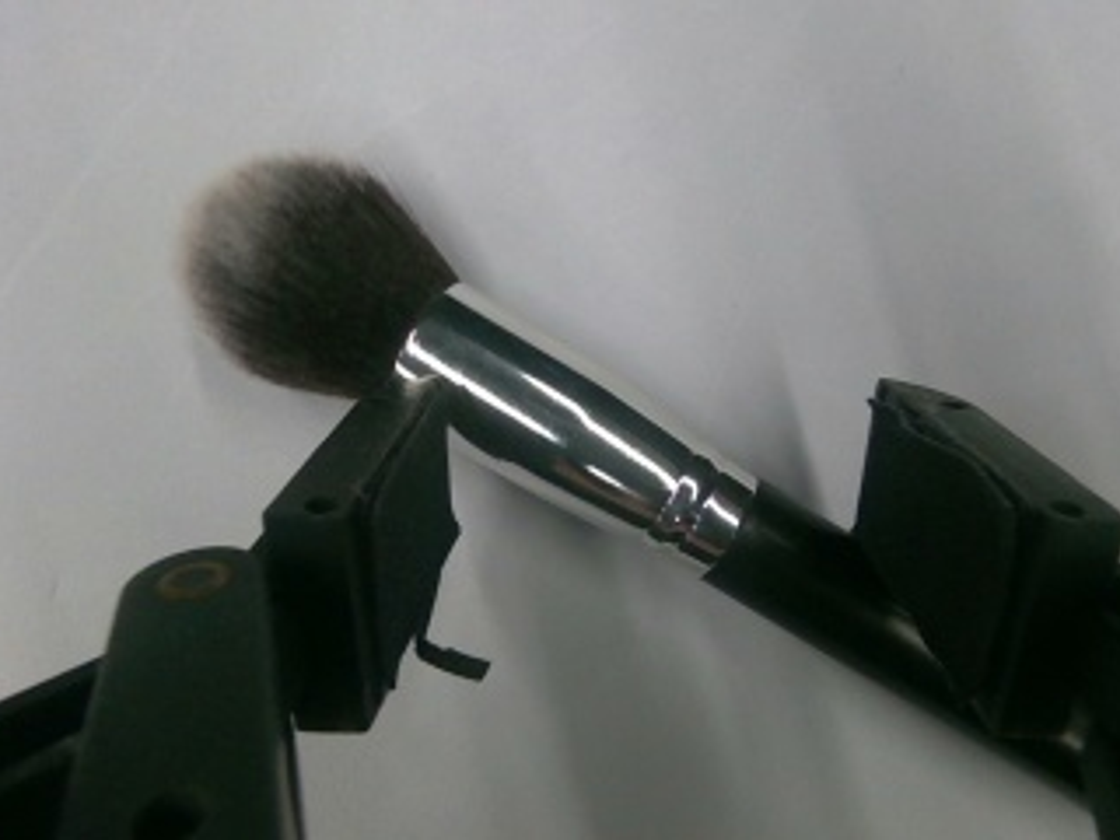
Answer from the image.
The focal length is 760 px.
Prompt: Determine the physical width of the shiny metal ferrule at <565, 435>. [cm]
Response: 1.7 cm

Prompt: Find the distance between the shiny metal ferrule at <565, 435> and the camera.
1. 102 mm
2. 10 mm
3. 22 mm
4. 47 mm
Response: 1

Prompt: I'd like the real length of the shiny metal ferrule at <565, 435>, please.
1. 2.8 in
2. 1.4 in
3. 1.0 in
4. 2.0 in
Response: 4

